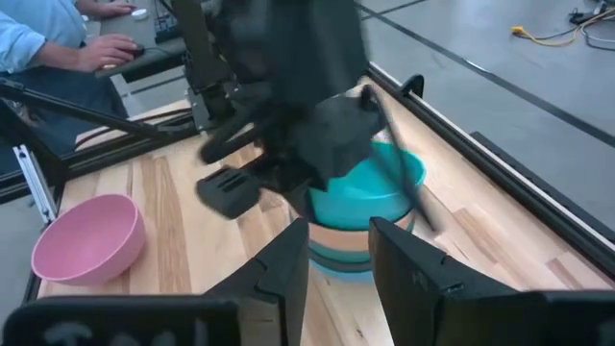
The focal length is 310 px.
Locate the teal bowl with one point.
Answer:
[384, 183]

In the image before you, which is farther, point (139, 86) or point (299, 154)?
point (139, 86)

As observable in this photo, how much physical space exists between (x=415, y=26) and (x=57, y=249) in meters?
3.213

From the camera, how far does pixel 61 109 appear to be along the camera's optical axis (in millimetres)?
571

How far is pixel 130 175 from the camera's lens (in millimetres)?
645

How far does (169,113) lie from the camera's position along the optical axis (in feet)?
2.528

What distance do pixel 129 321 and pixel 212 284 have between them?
0.451 meters

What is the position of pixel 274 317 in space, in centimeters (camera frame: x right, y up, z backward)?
(-0.5, -2.2, -4.7)

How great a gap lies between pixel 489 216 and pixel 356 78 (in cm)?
38.3

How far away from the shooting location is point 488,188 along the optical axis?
0.490 metres

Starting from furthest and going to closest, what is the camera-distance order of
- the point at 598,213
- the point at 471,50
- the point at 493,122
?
the point at 471,50 > the point at 493,122 > the point at 598,213

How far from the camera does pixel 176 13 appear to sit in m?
0.475

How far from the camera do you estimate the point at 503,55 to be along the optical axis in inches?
93.40

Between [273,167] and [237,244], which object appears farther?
[237,244]

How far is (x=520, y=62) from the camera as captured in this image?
2.268 m

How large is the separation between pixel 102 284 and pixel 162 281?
99mm

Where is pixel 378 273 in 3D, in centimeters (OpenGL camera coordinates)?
(2.1, -3.0, -9.4)

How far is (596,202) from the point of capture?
4.659 feet
